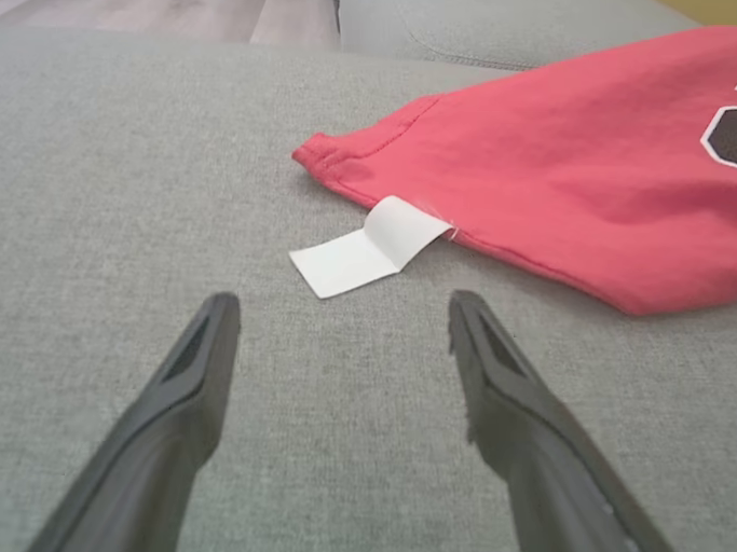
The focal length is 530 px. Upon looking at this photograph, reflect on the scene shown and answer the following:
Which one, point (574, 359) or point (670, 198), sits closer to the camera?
point (574, 359)

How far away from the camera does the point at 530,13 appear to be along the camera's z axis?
66.6cm

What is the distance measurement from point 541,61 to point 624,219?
17.40 inches

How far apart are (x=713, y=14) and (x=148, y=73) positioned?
99.8 centimetres

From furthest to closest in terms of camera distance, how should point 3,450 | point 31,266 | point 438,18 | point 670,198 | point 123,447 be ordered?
point 438,18 → point 670,198 → point 31,266 → point 3,450 → point 123,447

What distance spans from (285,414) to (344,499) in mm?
29

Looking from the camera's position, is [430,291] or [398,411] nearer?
[398,411]

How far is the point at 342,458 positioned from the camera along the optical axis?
147 mm

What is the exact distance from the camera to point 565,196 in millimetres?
247

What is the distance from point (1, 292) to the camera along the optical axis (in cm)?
16.7

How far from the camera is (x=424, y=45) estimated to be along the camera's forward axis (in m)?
0.620

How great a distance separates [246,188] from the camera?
0.225 m

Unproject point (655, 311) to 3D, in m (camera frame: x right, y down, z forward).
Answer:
(0.106, 0.013, 0.200)

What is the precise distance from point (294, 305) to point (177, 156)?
0.105m

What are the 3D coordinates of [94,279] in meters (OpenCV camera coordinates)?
(-0.094, 0.001, 0.176)

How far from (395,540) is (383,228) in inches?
4.46

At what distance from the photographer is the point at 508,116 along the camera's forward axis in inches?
10.66

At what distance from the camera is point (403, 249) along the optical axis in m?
0.203

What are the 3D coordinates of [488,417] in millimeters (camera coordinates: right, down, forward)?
(19, 23, 86)

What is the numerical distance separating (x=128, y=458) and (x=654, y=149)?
0.270 metres

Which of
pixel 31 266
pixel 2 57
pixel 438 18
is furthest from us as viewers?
pixel 438 18

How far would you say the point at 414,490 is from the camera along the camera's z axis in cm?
14.4

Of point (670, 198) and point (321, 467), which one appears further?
point (670, 198)
